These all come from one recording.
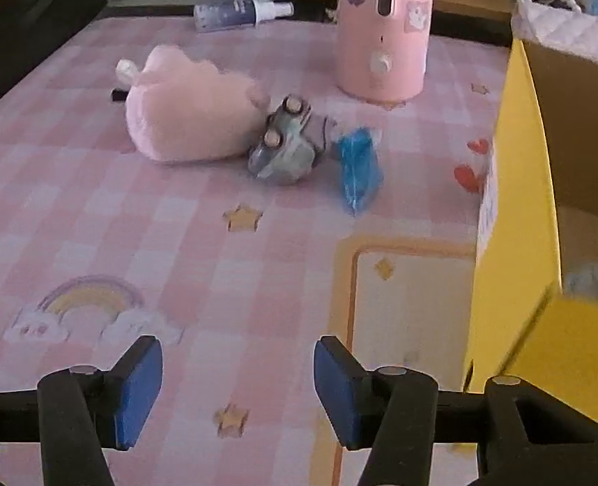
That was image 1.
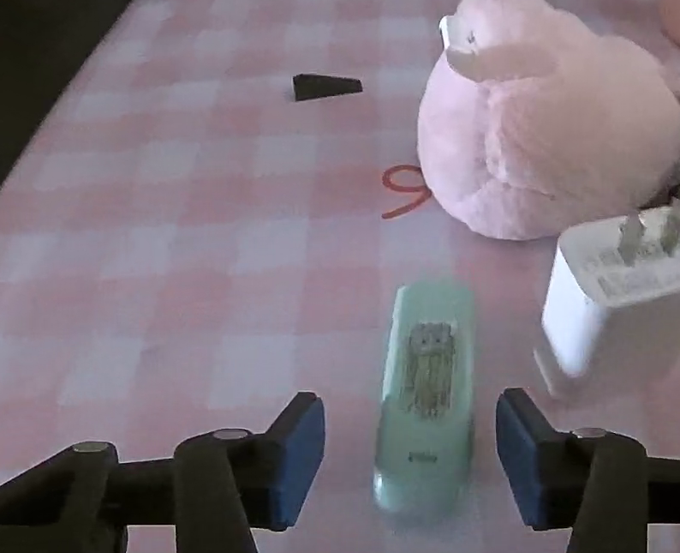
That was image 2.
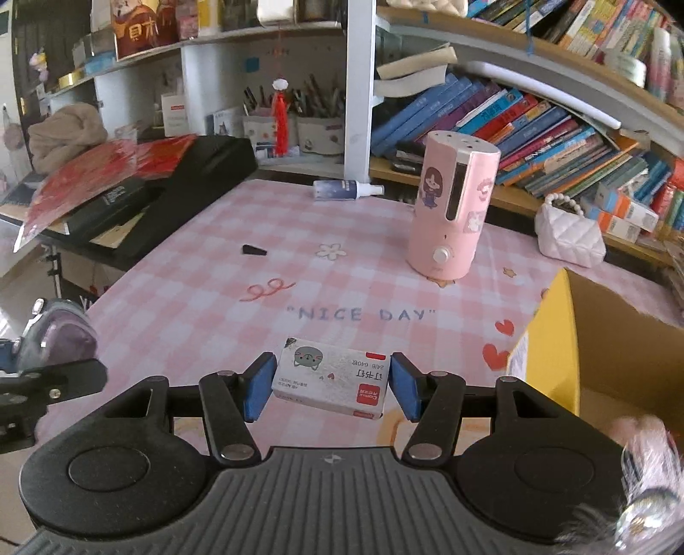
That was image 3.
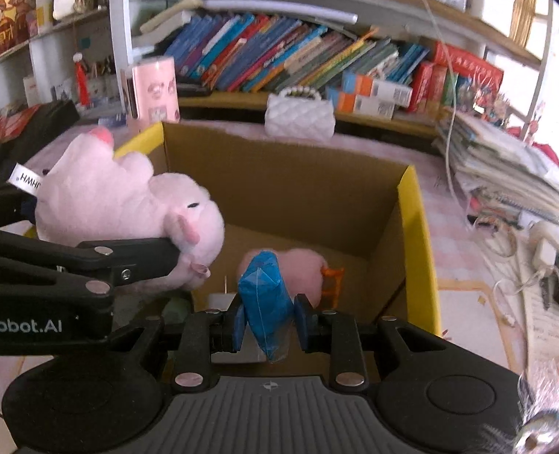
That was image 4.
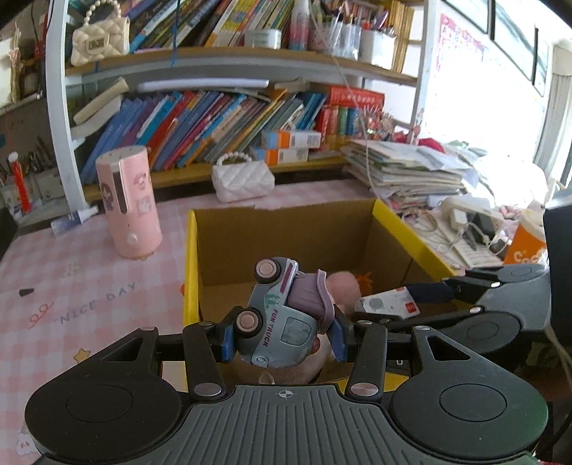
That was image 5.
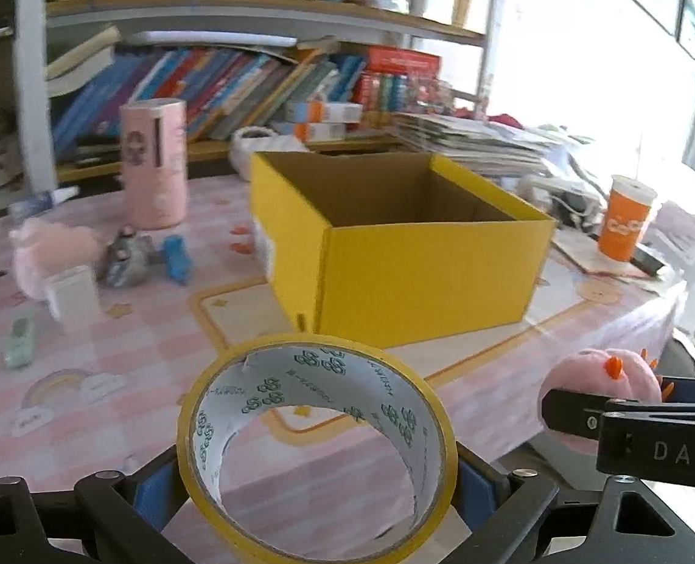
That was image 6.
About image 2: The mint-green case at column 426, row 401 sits 0.164m from the camera.
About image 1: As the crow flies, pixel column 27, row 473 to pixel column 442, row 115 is 0.419m.
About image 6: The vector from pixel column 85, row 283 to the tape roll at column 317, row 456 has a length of 0.250m.
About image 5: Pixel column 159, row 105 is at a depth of 0.493m.
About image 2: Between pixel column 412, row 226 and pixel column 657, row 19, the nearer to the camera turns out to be pixel column 412, row 226.
